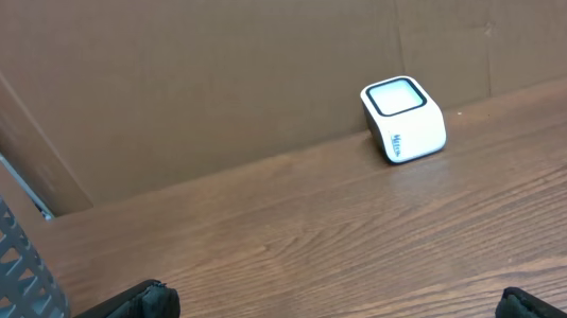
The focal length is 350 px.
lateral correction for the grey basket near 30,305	left
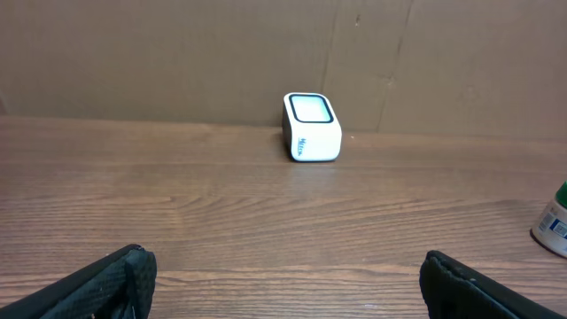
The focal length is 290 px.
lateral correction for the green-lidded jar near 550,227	right
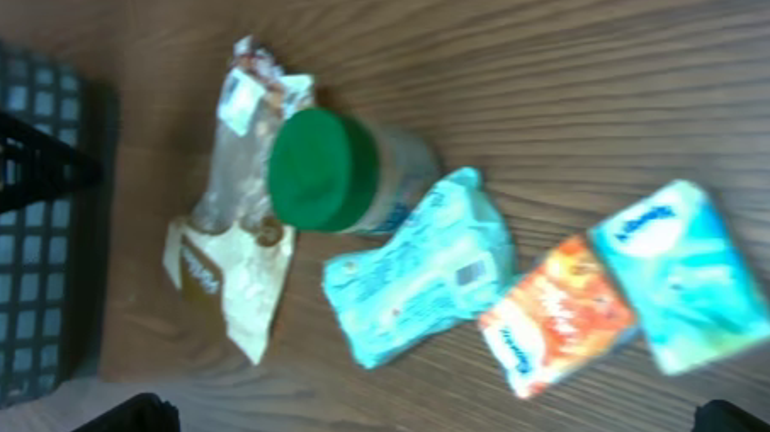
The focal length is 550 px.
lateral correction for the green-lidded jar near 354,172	left
